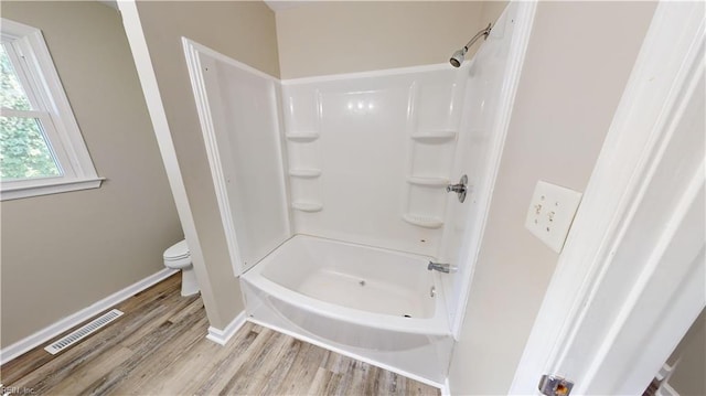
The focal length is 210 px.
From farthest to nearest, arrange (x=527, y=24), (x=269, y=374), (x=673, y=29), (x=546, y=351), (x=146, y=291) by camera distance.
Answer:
(x=146, y=291) > (x=269, y=374) > (x=527, y=24) > (x=546, y=351) > (x=673, y=29)

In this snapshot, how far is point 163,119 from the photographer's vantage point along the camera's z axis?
96 cm

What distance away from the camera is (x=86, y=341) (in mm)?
1354

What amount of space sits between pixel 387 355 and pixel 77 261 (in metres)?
2.18

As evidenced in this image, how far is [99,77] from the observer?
1468 mm

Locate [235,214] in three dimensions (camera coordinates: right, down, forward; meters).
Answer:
(-0.76, 0.11, 1.36)

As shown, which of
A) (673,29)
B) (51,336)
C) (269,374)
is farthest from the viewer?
(51,336)

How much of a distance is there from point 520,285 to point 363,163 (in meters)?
1.31

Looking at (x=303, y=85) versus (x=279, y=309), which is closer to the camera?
(x=279, y=309)

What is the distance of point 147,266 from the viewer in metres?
1.82

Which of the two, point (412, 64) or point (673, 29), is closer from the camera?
point (673, 29)

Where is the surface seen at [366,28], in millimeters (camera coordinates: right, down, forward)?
(95, -1169, 1436)

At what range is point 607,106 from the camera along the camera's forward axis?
33 cm

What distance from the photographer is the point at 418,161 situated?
158 cm

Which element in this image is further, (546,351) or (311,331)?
(311,331)

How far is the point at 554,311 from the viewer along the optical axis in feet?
1.22

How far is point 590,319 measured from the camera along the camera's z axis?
0.32 metres

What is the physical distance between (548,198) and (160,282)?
267 centimetres

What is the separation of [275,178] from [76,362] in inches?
62.2

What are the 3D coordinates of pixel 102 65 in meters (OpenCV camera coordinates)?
(-1.77, -0.93, 1.47)

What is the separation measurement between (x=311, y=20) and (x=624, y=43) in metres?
1.78

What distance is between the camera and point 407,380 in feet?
3.76

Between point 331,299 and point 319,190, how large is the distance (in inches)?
36.1
